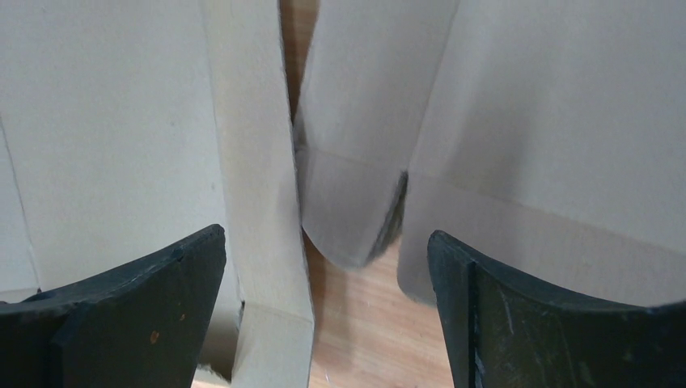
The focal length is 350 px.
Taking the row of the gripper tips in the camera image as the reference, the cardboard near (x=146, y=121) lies above it.
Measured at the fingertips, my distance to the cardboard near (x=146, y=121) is 14.9 centimeters.
